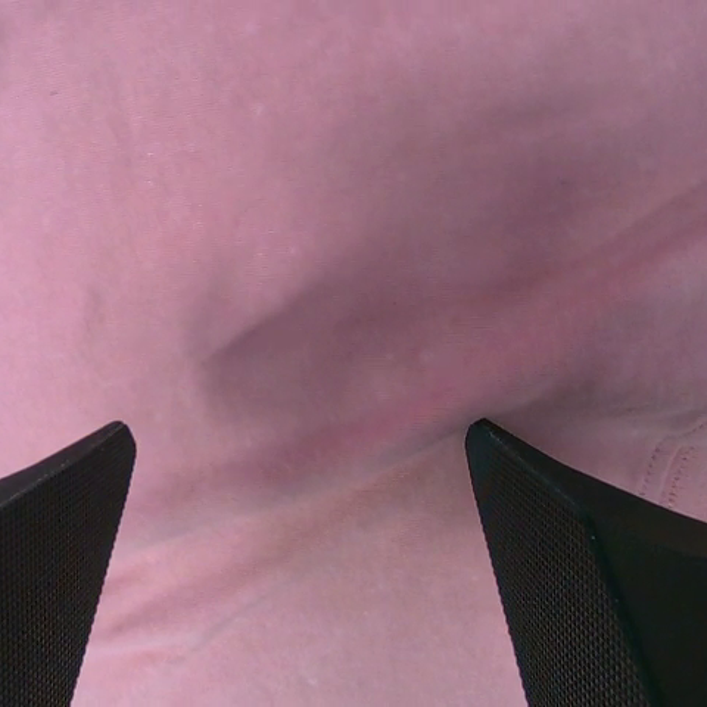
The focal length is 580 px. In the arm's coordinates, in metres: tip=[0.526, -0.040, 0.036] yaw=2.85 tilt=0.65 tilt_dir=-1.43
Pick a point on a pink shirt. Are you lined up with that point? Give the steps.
Pink shirt: at (296, 239)
Where the gripper would land if it went straight down: (316, 408)
Error right in the picture ≈ -0.004 m
Error up in the picture ≈ 0.048 m
Picture right, in the arm's axes = (cos(yaw), sin(yaw)) = (cos(2.85), sin(2.85)) = (-0.958, 0.287)
Picture up, in the arm's axes = (-sin(yaw), cos(yaw)) = (-0.287, -0.958)
Move = error right × picture right + error up × picture up = -0.004 × (-0.958, 0.287) + 0.048 × (-0.287, -0.958) = (-0.010, -0.047) m
Goal = tip + move = (0.526, -0.040) + (-0.010, -0.047) = (0.516, -0.087) m
Length of the move = √((-0.010)² + (-0.047)²) = 0.048 m
Lined up (within 0.02 m)? 0.048 ≥ 0.02, so no
